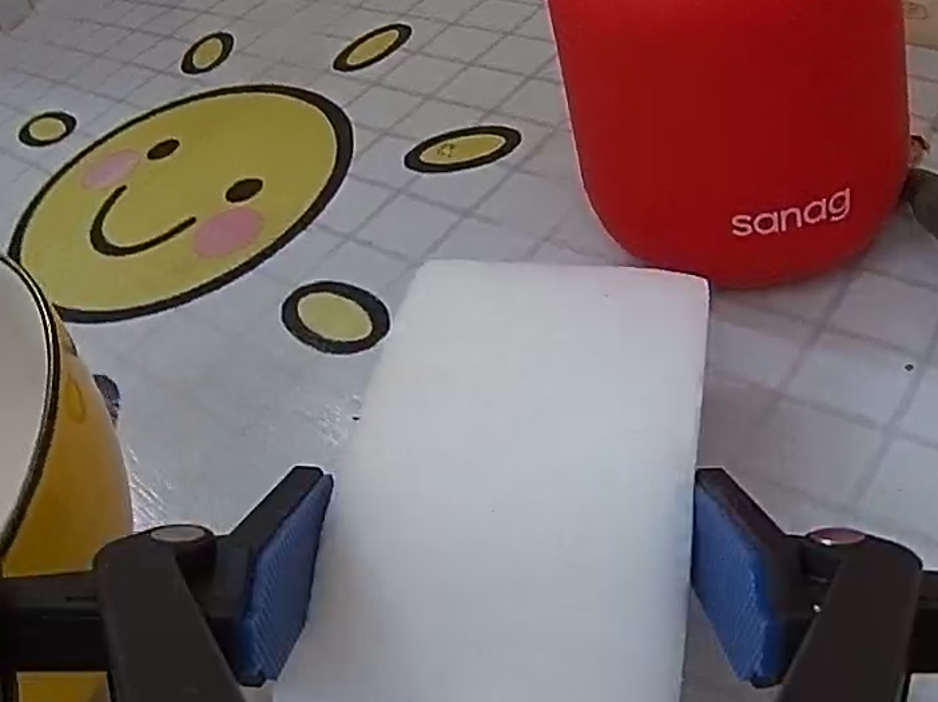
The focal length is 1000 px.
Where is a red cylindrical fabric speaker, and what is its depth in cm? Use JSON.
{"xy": [723, 6], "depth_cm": 17.8}
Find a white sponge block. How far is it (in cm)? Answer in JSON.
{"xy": [500, 595], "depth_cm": 12.6}
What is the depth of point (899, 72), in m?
0.200
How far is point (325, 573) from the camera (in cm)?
13.0
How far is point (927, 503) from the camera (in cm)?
17.2
